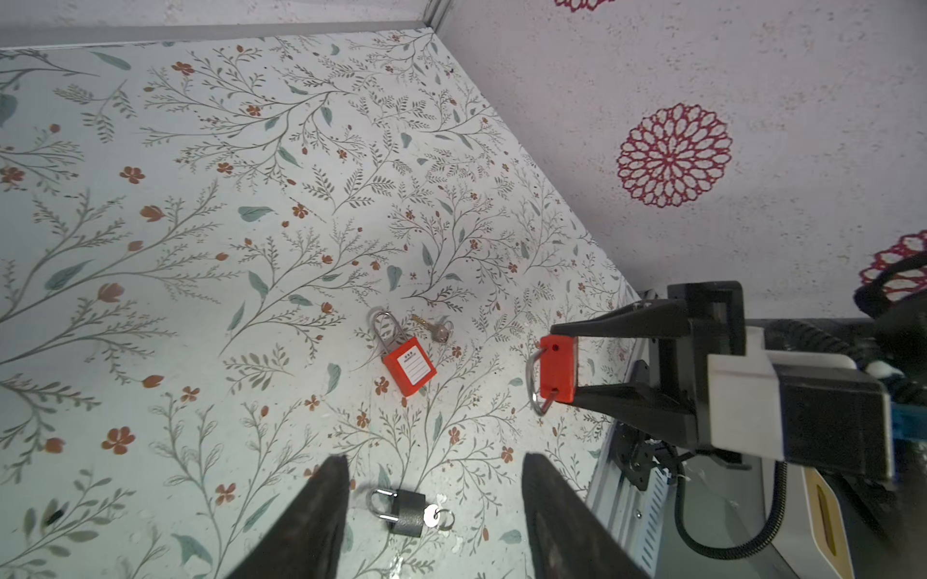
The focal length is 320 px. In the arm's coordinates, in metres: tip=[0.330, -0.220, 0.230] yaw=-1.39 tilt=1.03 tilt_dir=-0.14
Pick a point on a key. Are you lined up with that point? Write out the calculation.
Key: pixel (439, 330)
Where the gripper would land if lowered vertically: (303, 472)
Gap right in the picture ≈ 0.128 m
Gap up in the picture ≈ 0.139 m
Picture right, in the arm's axes = (cos(yaw), sin(yaw)) = (cos(-1.39), sin(-1.39)) = (0.180, -0.984)
Picture up, in the arm's axes = (-sin(yaw), cos(yaw)) = (0.984, 0.180)
Move = gap right * picture right + gap up * picture up = 0.128 * (0.180, -0.984) + 0.139 * (0.984, 0.180) = (0.160, -0.101) m
Target = tip + move = (0.330, -0.220) + (0.160, -0.101) = (0.490, -0.321) m
Distance to move = sqrt(0.160^2 + (-0.101)^2) = 0.189 m
Lined up (within 0.02 m)? 0.189 >= 0.02, so no
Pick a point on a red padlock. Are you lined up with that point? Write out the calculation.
Red padlock: pixel (407, 363)
Where the gripper would land if lowered vertically: (303, 472)
Gap right in the picture ≈ 0.081 m
Gap up in the picture ≈ 0.093 m
Picture right, in the arm's axes = (cos(yaw), sin(yaw)) = (cos(-1.39), sin(-1.39)) = (0.180, -0.984)
Picture up, in the arm's axes = (-sin(yaw), cos(yaw)) = (0.984, 0.180)
Move = gap right * picture right + gap up * picture up = 0.081 * (0.180, -0.984) + 0.093 * (0.984, 0.180) = (0.106, -0.063) m
Target = tip + move = (0.330, -0.220) + (0.106, -0.063) = (0.436, -0.283) m
Distance to move = sqrt(0.106^2 + (-0.063)^2) = 0.123 m
Lined up (within 0.02 m)? 0.123 >= 0.02, so no
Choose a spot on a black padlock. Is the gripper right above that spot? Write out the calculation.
Black padlock: pixel (403, 519)
Where the gripper would land if lowered vertically: (303, 472)
Gap right in the picture ≈ 0.087 m
Gap up in the picture ≈ -0.035 m
Picture right, in the arm's axes = (cos(yaw), sin(yaw)) = (cos(-1.39), sin(-1.39)) = (0.180, -0.984)
Picture up, in the arm's axes = (-sin(yaw), cos(yaw)) = (0.984, 0.180)
Move = gap right * picture right + gap up * picture up = 0.087 * (0.180, -0.984) + (-0.035) * (0.984, 0.180) = (-0.019, -0.092) m
Target = tip + move = (0.330, -0.220) + (-0.019, -0.092) = (0.311, -0.312) m
Distance to move = sqrt((-0.019)^2 + (-0.092)^2) = 0.094 m
Lined up (within 0.02 m)? 0.094 >= 0.02, so no
